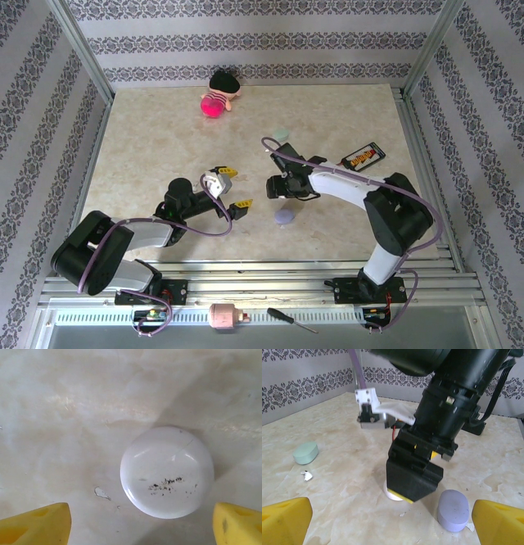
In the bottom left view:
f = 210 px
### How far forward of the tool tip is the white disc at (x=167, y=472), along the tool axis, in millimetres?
14 mm more.

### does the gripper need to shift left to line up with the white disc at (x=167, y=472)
No

